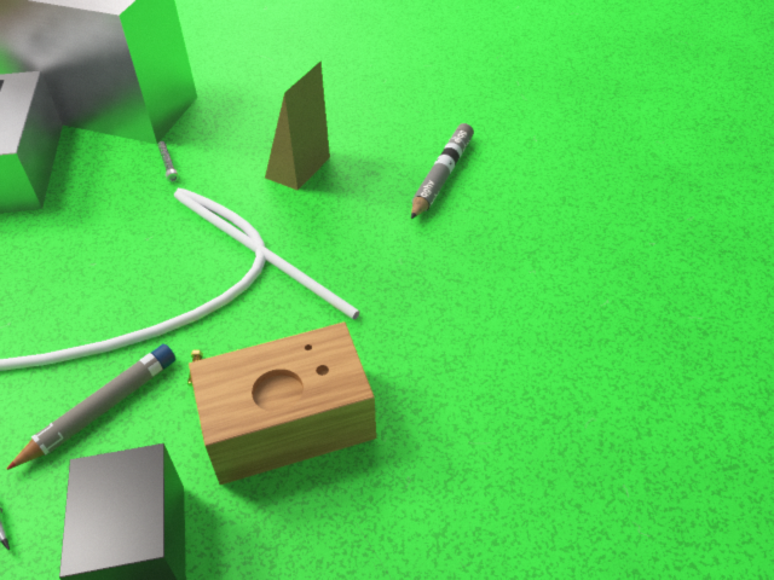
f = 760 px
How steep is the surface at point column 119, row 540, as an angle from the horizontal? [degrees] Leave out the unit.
0
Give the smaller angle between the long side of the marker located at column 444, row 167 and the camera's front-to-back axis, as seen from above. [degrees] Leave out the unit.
25
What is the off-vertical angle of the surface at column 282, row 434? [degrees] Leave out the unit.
0
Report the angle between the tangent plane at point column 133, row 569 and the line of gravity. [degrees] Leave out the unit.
1
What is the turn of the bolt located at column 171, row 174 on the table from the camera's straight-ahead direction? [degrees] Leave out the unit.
21
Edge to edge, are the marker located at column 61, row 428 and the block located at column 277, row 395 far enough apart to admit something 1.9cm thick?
yes
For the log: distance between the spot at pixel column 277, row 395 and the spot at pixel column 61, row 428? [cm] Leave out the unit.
11.7
